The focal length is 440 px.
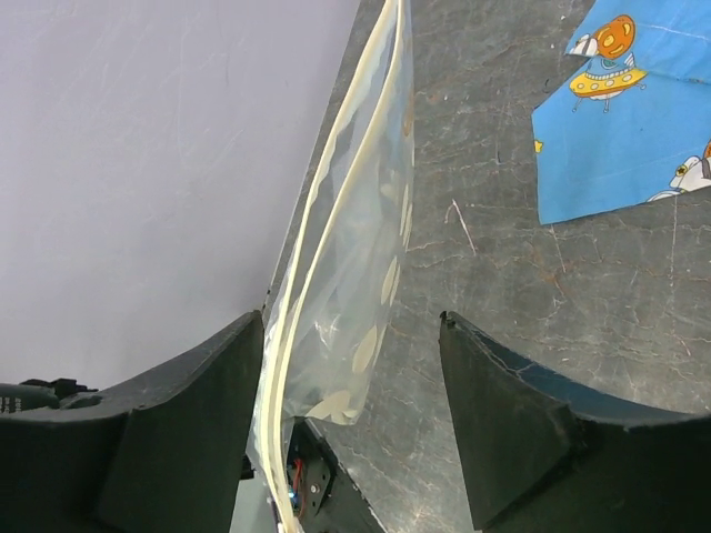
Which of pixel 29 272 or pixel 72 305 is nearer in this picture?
pixel 29 272

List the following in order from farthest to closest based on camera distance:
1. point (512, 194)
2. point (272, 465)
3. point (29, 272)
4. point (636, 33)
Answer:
point (29, 272), point (512, 194), point (636, 33), point (272, 465)

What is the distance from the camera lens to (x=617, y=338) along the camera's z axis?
29.2 cm

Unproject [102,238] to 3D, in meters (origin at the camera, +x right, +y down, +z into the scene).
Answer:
(-0.396, -0.047, 0.675)

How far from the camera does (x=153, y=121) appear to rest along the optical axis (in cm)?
65.6

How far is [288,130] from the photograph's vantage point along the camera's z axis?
30.03 inches

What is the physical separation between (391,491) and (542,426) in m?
0.423

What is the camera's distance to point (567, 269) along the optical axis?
0.329 m

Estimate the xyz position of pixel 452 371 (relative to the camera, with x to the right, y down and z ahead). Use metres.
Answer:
(0.029, 0.031, 0.129)

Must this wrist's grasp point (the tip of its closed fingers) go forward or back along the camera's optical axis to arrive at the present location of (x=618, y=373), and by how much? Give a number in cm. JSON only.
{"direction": "forward", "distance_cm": 13.8}

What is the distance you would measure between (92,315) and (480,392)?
0.760 meters

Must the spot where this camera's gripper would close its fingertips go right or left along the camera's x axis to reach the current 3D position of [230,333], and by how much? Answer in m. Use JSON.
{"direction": "left", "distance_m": 0.033}

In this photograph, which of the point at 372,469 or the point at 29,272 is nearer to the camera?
the point at 372,469

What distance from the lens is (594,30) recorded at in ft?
1.091

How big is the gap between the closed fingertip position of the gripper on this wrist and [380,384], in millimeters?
352

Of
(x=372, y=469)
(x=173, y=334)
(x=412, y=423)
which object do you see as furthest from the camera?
(x=173, y=334)

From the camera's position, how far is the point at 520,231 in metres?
0.368

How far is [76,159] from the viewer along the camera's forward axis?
2.046ft

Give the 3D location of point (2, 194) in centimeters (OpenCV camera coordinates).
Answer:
(-48.9, -10.1, 59.5)

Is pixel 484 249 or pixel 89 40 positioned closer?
pixel 484 249

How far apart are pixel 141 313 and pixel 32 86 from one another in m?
0.370

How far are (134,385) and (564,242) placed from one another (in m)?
0.326

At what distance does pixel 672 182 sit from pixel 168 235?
68.3 cm

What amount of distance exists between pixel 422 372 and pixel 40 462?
1.331 ft

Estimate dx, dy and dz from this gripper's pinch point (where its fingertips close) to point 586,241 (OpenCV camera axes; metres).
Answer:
(0.173, -0.036, 0.171)

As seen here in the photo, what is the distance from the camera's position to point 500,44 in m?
0.420

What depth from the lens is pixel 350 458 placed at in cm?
50.1
